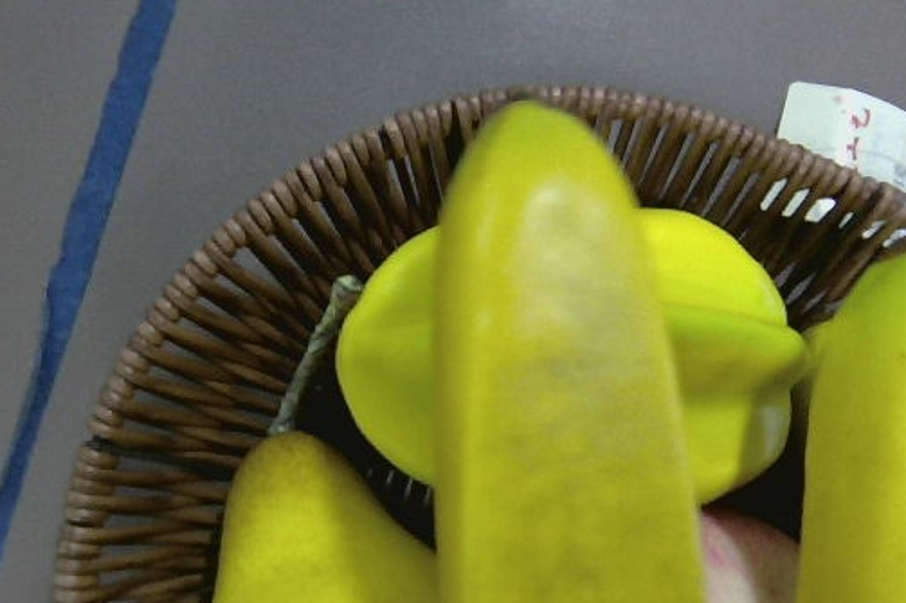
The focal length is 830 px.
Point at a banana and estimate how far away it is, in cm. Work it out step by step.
Position in the image: (564, 506)
Endpoints: (437, 455), (683, 439)
Span in the image = √((683 - 437)² + (455 - 439)²) = 247 px
Actual span ≈ 3.9 cm
Distance = focal length · actual span / span in the image = 830 · 3.9 / 247 = 13.1 cm
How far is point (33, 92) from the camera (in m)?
0.218
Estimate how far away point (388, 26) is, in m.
0.228
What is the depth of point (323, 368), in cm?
20.0
